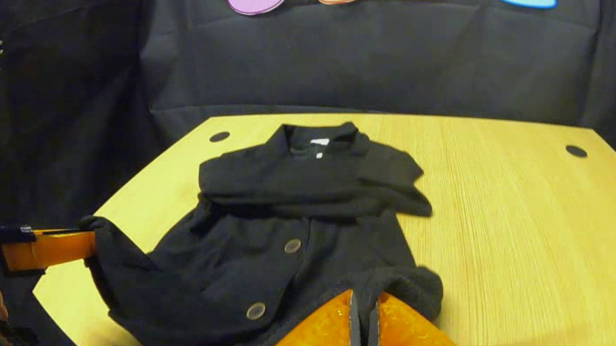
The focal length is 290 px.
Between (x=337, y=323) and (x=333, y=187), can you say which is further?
(x=333, y=187)

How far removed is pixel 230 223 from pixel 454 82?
663mm

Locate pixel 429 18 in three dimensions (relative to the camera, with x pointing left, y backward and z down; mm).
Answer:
(-288, -604, -464)

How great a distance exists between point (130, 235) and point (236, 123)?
0.454m

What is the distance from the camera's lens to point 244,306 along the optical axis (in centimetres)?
25.2

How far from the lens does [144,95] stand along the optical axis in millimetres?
1041

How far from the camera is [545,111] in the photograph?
1.871 ft

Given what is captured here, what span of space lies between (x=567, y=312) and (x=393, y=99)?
2.347 ft

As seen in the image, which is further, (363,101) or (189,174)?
(363,101)

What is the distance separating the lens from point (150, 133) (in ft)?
3.641

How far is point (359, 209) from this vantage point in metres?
0.352

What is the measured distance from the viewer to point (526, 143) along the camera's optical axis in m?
0.477

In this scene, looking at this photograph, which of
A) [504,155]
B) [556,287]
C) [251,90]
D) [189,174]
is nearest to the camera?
[556,287]

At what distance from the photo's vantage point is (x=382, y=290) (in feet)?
0.435

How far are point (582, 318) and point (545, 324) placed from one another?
2.10 inches

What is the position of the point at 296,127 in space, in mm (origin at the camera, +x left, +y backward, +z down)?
(25, -606, -110)

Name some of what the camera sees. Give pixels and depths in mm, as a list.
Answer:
- yellow table (546, 247): 256 mm

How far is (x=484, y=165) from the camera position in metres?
0.434
